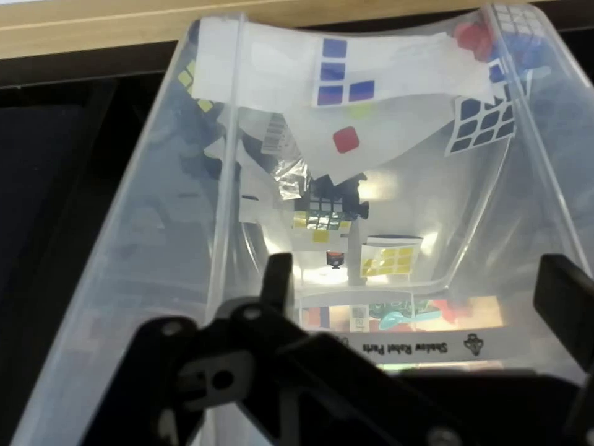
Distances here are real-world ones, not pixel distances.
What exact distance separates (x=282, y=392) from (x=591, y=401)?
59 mm

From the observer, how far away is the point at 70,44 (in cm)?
35.5

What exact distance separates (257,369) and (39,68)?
0.337m

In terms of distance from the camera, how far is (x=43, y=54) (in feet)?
1.182

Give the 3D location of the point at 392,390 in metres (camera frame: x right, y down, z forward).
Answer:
(0.017, 0.030, 0.081)

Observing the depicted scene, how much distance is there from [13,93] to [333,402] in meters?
0.369

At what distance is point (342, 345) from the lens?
9.4cm

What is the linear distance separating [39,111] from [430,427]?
38.2 centimetres

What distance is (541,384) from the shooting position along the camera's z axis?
0.298ft

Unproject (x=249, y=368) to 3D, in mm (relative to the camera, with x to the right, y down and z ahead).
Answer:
(-12, 37, 116)

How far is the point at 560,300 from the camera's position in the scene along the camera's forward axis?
0.139 meters

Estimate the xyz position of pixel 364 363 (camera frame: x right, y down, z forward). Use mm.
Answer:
(13, 28, 90)

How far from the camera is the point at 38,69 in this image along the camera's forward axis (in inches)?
13.95

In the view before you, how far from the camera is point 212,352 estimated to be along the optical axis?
11.2 cm

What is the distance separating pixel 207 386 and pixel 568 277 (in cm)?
11.1

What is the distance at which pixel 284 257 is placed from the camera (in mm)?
151

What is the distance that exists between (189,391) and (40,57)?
0.342m

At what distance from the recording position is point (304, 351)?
93 mm
